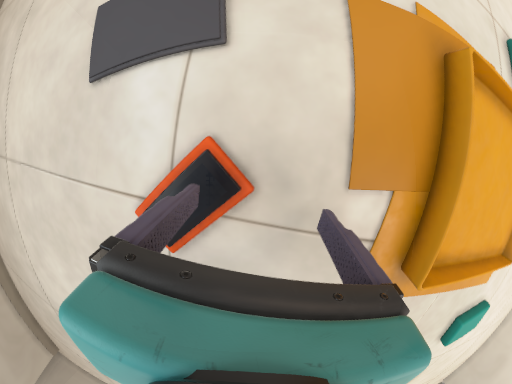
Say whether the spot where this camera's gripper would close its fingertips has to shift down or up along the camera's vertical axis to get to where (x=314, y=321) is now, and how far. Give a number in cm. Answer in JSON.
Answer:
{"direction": "down", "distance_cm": 2.6}

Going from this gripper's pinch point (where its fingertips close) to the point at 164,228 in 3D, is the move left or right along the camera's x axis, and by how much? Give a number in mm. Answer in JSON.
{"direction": "left", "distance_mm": 65}

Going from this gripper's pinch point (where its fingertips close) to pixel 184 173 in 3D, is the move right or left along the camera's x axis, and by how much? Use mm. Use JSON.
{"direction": "left", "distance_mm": 89}

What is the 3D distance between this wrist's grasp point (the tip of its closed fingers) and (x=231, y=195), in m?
0.046

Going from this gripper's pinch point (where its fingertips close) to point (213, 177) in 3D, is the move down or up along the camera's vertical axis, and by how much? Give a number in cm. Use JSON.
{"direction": "up", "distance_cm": 3.3}

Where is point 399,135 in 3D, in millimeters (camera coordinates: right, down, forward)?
(188, -74, 214)

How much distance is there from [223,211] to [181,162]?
3.13 inches

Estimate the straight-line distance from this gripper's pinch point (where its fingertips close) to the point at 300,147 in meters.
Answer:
0.088

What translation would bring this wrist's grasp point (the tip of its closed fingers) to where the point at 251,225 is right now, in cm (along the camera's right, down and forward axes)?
(-1.0, 2.8, 5.7)

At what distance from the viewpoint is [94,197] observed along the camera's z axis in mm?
265

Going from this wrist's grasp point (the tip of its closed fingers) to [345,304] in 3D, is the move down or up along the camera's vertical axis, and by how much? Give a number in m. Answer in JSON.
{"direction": "down", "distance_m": 0.026}

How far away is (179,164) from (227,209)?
0.266 feet

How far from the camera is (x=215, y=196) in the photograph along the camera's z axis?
0.238 metres

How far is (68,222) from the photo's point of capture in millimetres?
286

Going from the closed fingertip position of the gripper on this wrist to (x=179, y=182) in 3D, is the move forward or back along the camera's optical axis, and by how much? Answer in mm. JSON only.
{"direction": "forward", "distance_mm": 27}

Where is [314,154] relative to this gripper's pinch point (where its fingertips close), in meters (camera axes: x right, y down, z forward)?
(0.066, -0.061, 0.027)

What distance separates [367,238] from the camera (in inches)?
10.46

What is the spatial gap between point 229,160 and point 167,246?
156 millimetres

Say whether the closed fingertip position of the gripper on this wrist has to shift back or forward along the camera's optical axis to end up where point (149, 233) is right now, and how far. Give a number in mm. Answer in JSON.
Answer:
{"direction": "back", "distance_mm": 103}

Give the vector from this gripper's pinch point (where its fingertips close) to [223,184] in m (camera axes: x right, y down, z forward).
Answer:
(-0.042, -0.025, 0.026)
